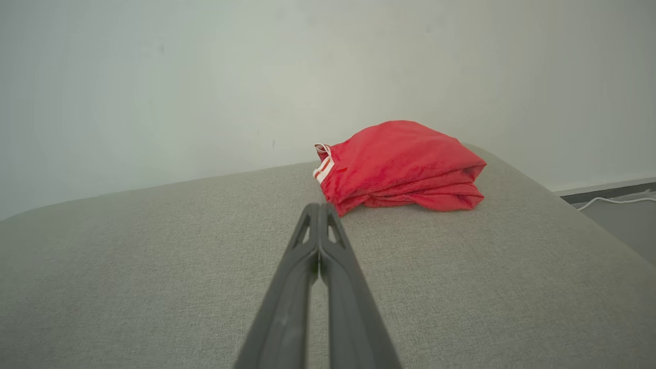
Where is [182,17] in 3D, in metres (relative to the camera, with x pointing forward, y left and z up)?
(0.489, 0.286, 0.331)

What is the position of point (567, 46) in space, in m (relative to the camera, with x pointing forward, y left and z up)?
(0.556, -0.563, 0.319)

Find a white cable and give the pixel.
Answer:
[622,202]

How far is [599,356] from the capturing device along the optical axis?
16.7 centimetres

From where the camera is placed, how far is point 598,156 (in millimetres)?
714

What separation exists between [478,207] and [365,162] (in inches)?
6.08

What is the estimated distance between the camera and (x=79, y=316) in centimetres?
24.1

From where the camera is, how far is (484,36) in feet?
1.768

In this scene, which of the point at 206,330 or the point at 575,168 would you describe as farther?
the point at 575,168

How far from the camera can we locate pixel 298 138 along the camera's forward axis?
630mm

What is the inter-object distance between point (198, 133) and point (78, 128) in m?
0.292

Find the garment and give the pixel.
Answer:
(400, 166)

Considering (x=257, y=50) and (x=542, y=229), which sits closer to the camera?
(x=542, y=229)

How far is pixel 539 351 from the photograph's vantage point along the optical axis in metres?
0.179

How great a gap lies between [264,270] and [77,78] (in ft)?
2.117

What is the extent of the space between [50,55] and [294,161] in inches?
22.64

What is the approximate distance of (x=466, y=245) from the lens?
0.266 metres

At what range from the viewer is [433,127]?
0.635 m

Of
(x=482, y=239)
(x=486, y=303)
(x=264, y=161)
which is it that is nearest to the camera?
(x=486, y=303)
